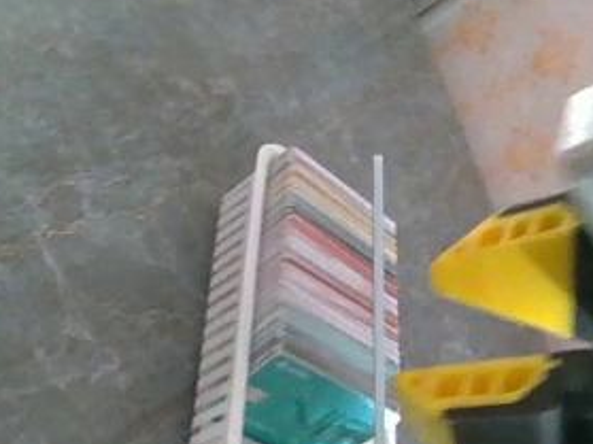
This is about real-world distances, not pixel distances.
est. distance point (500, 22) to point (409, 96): 0.184 m
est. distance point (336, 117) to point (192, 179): 0.184 m
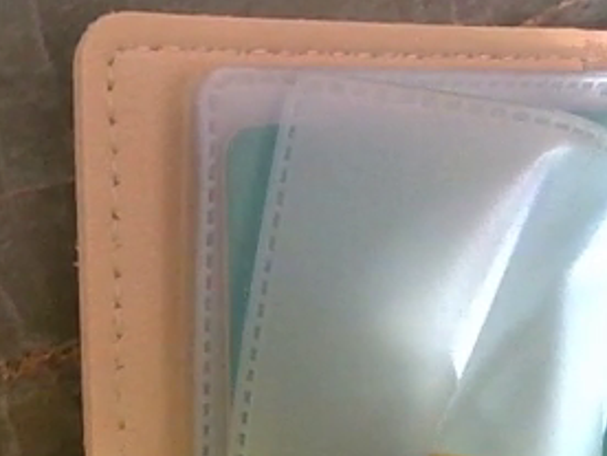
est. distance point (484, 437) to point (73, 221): 0.050 m
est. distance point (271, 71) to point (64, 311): 0.033 m
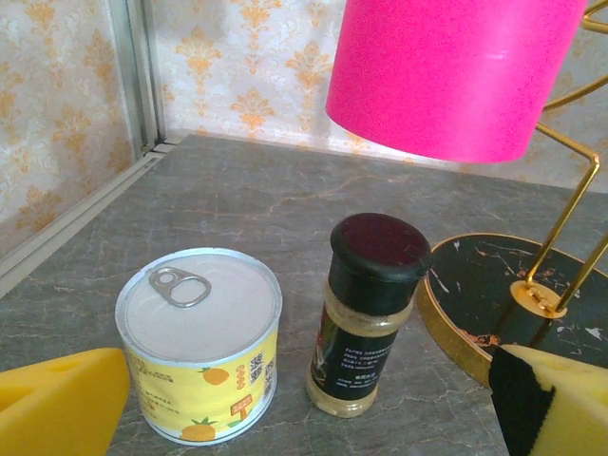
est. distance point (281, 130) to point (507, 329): 0.368 m
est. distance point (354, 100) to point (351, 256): 0.059 m
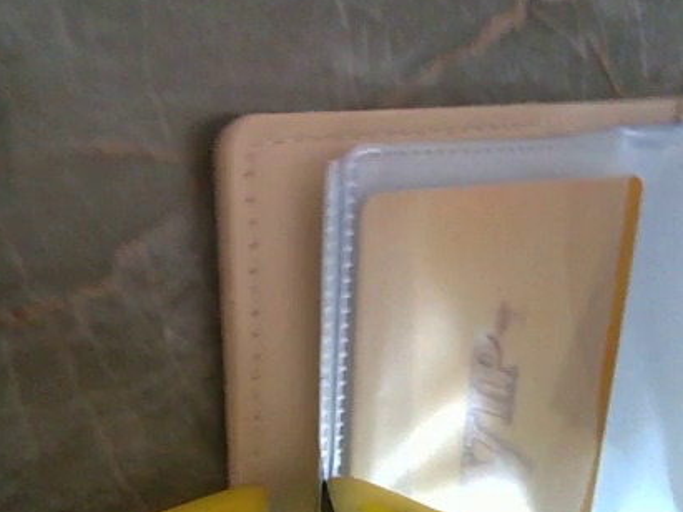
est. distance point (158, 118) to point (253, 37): 0.016 m
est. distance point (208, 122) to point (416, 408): 0.056 m
